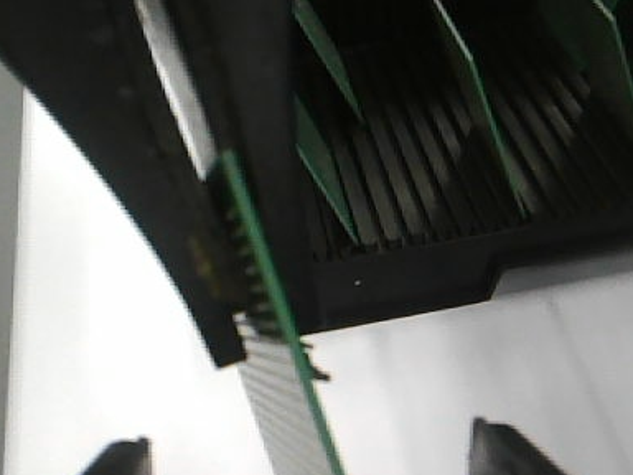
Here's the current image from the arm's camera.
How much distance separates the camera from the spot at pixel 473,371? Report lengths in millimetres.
296 millimetres
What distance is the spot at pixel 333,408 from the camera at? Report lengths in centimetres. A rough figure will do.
29 centimetres
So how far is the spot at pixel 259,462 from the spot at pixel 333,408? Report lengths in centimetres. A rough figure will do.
3 centimetres
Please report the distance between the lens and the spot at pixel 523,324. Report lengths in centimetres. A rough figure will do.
31 centimetres
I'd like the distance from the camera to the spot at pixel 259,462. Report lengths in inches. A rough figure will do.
11 inches
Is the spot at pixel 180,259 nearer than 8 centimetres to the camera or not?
no
